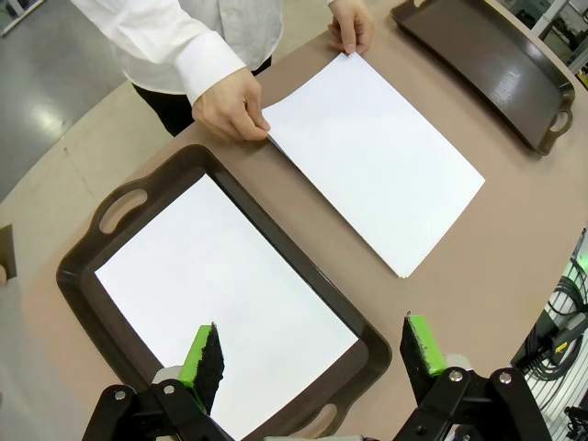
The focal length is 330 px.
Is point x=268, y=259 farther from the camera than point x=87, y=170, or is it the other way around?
point x=87, y=170
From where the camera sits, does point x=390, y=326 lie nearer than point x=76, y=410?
yes
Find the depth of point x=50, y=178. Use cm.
132.8 centimetres
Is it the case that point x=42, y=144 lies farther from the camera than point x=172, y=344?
yes
